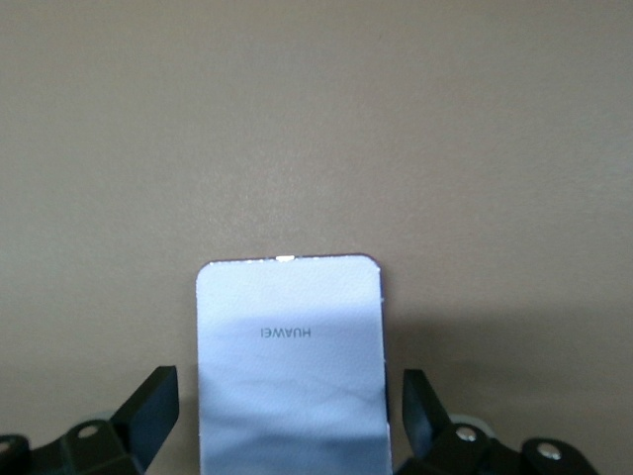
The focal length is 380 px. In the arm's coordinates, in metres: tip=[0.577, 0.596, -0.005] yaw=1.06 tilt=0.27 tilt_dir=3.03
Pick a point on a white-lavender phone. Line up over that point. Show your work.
White-lavender phone: at (293, 385)
Going straight down, the gripper lands at: (293, 378)
Offset right in the image ≈ 0.003 m
Offset up in the image ≈ 0.002 m
Image right, in the arm's axes = (cos(yaw), sin(yaw)) = (cos(1.06), sin(1.06)) = (0.489, 0.872)
Image up, in the arm's axes = (-sin(yaw), cos(yaw)) = (-0.872, 0.489)
Move = offset right × image right + offset up × image up = 0.003 × (0.489, 0.872) + 0.002 × (-0.872, 0.489) = (0.000, 0.004) m
New position = tip + move = (0.577, 0.596) + (0.000, 0.004) = (0.577, 0.600) m
Length of the move = √(0.000² + 0.004²) = 0.004 m
Lined up to begin with (within 0.02 m)? 0.004 < 0.02, so yes
